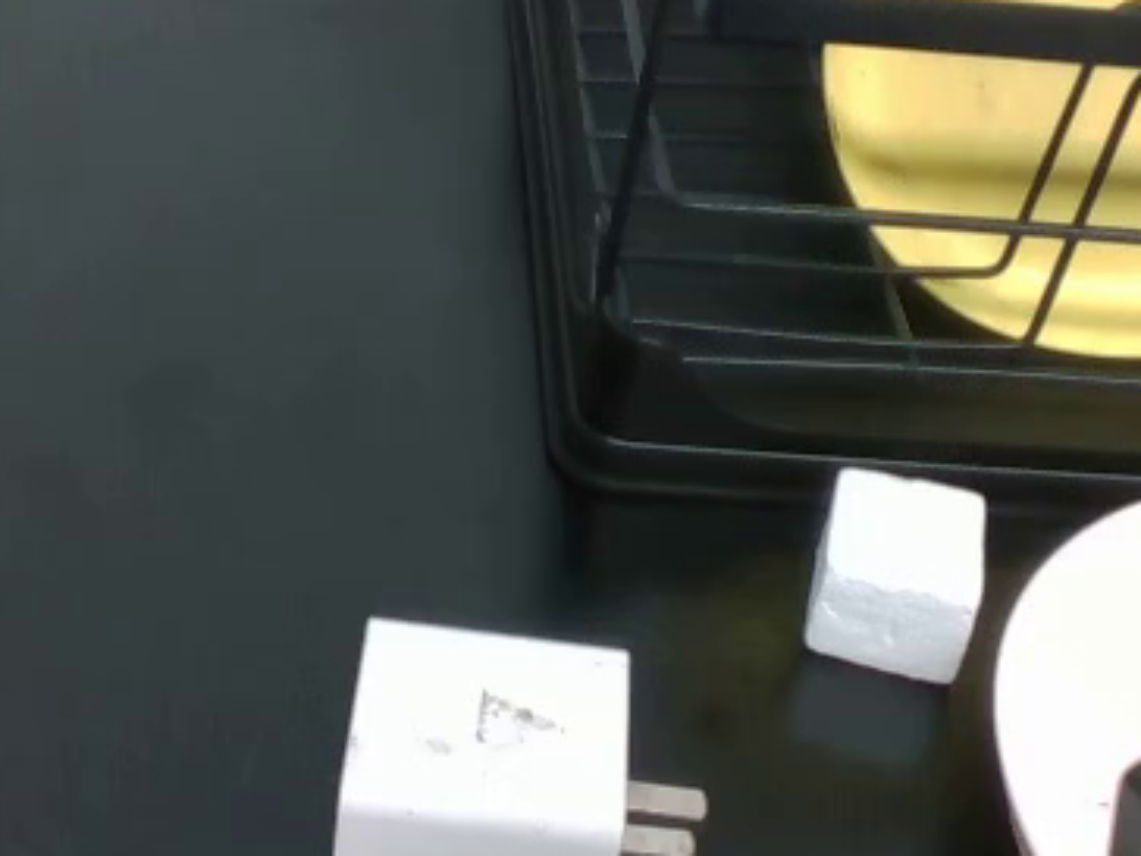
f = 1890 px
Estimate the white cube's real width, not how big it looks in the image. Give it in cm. around 3.5 centimeters
